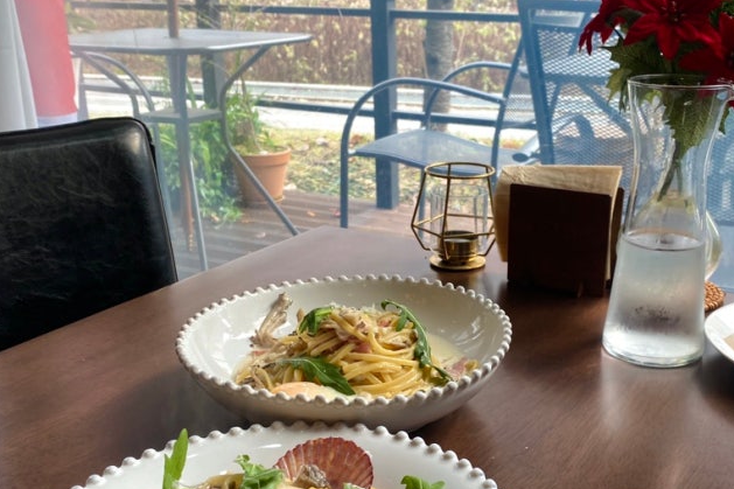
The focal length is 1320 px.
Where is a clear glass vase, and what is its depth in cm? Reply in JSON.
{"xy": [666, 222], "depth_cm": 94.1}
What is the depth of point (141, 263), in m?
1.284
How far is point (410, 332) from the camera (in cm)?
95.5
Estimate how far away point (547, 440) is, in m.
0.857
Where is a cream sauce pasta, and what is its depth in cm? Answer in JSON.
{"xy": [349, 354], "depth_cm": 92.5}
